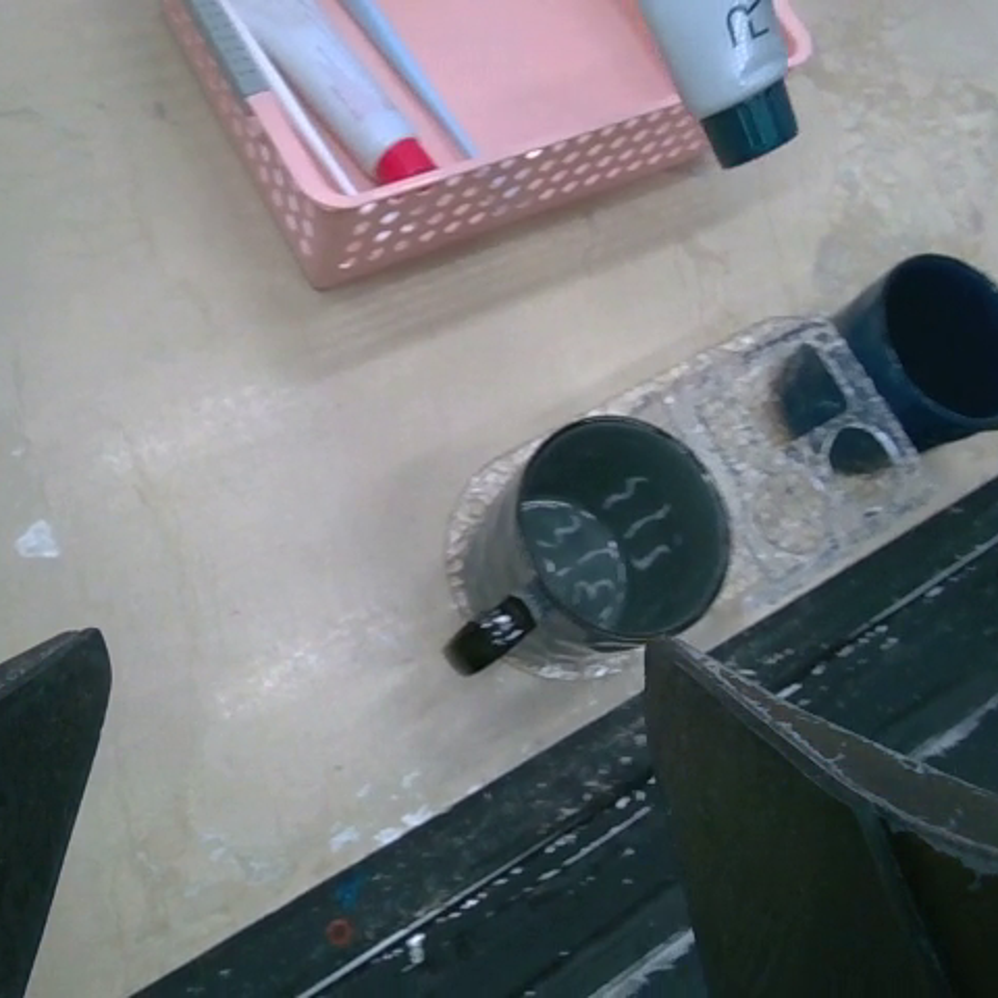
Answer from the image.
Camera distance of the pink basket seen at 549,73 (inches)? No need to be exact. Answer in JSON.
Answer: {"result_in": 21}
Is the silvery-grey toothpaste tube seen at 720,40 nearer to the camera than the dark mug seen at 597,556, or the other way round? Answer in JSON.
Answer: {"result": "silvery-grey toothpaste tube"}
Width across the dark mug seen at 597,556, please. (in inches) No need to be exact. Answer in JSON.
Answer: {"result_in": 4}
